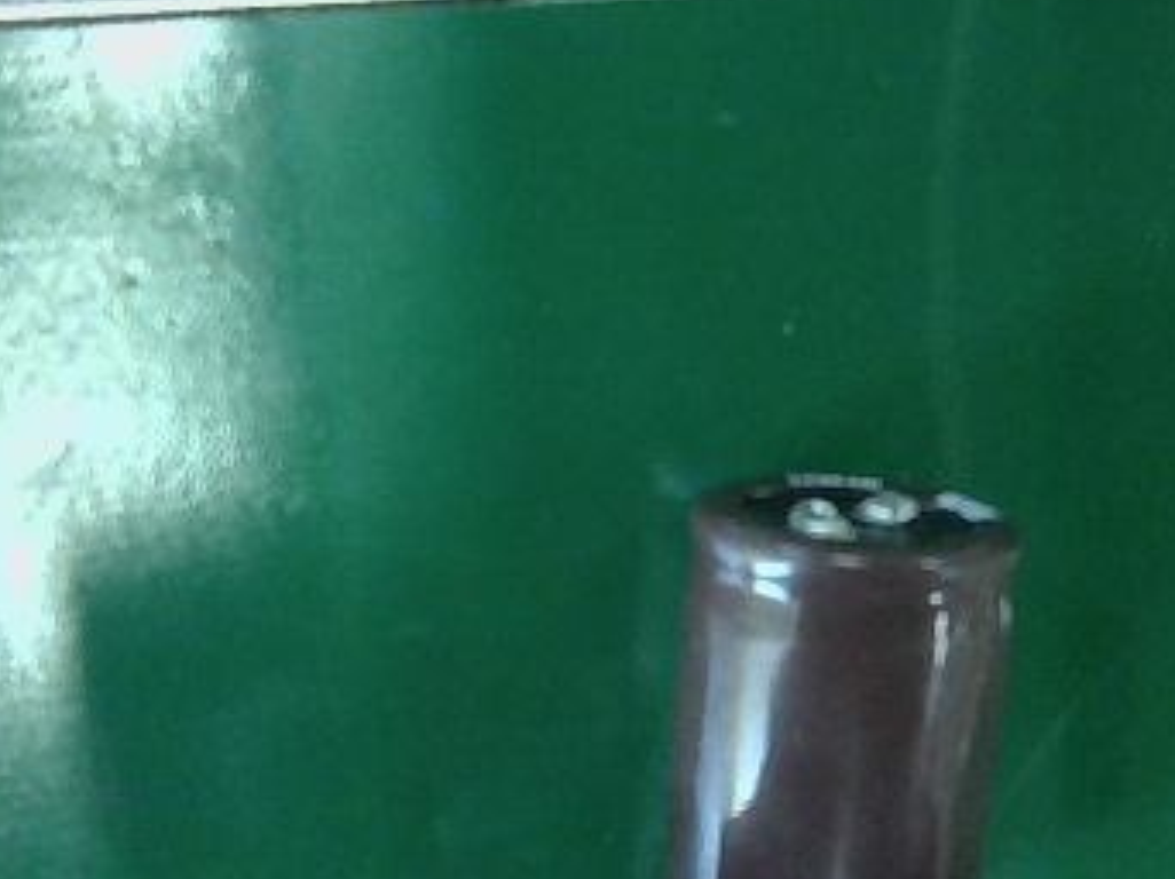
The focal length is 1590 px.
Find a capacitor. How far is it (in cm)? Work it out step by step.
Pixel: (846, 619)
Edge pixels: (673, 774), (992, 797)
Size in the image = sqrt((992 - 673)**2 + (797 - 774)**2) = 320 px
Physical size ~ 2.8 cm
Depth = focal length * physical size / size in the image = 1590 * 2.8 / 320 = 13.9 cm
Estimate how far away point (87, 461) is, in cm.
15.1
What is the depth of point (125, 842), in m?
0.16
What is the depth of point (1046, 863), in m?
0.17
